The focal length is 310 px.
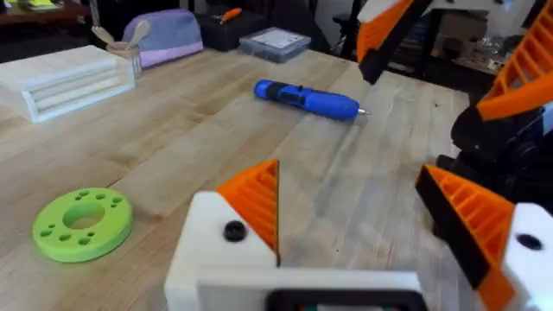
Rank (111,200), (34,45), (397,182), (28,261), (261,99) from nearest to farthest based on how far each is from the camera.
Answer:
(28,261)
(111,200)
(397,182)
(261,99)
(34,45)

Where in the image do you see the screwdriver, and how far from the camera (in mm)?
[307, 97], 598 mm

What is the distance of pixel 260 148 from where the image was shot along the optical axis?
49.8 cm

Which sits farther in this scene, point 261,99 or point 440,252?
point 261,99

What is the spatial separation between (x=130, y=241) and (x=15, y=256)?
10.2 centimetres

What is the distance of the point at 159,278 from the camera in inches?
11.86

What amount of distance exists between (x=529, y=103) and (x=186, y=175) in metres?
0.364

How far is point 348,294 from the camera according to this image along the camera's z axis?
8.1cm

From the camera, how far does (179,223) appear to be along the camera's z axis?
358mm

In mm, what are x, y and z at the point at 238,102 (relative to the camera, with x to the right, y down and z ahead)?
(-69, -110, 617)

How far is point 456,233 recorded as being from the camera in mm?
133

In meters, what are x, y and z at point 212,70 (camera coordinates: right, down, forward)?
(-0.141, -0.204, 0.728)

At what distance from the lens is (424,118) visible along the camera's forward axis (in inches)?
25.90

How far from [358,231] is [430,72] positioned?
1507 mm

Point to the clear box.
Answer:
(275,41)

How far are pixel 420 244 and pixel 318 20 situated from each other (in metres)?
2.759

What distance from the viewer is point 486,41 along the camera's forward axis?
171.0 cm

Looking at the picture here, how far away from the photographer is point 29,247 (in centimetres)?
31.0

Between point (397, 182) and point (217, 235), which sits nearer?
point (217, 235)
